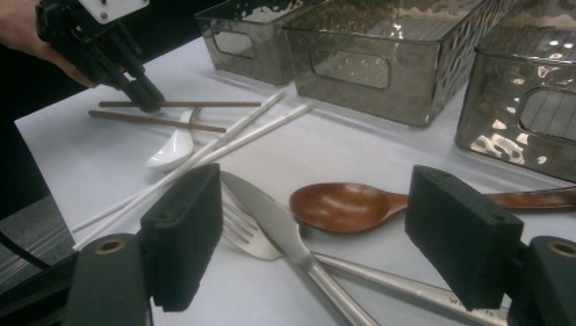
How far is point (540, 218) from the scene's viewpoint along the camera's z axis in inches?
6.94

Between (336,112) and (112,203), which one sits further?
(336,112)

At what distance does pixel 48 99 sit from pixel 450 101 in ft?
4.111

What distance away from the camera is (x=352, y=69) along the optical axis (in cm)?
26.3

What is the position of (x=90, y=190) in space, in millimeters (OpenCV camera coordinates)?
(-189, 27, 280)

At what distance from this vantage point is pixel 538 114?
17.4 centimetres

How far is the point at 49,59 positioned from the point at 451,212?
1.242ft

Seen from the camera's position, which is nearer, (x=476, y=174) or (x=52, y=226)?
(x=476, y=174)

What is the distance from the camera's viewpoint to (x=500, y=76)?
176 mm

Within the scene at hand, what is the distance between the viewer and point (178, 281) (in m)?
0.069

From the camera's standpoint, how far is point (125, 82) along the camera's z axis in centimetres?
32.9

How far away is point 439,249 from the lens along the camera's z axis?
0.271ft

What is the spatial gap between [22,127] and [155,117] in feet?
0.716

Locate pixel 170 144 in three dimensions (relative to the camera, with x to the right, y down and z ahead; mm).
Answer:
(-116, -18, 291)

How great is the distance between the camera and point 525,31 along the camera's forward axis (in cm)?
28.8

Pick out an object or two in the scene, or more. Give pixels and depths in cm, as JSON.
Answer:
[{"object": "steel knife", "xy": [272, 218], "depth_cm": 20.3}, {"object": "fork", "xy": [242, 235], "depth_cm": 20.4}, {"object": "brown wooden spoon", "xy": [340, 204], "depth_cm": 19.1}]

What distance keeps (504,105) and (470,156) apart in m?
0.048

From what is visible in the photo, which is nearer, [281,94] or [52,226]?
[281,94]
